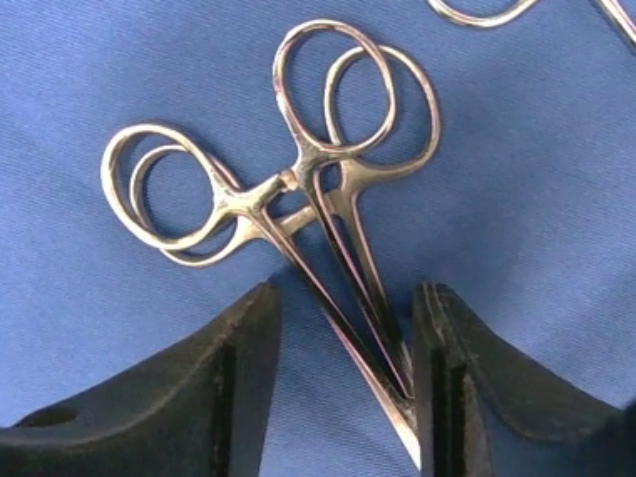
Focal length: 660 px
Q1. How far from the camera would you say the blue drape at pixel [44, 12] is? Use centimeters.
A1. About 13.9 cm

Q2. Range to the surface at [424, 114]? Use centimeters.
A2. About 13.6 cm

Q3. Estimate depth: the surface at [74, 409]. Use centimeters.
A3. About 7.8 cm

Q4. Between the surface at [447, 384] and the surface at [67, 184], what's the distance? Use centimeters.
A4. About 9.8 cm

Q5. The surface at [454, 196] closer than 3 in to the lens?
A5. No

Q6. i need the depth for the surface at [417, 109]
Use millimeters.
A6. About 136 mm

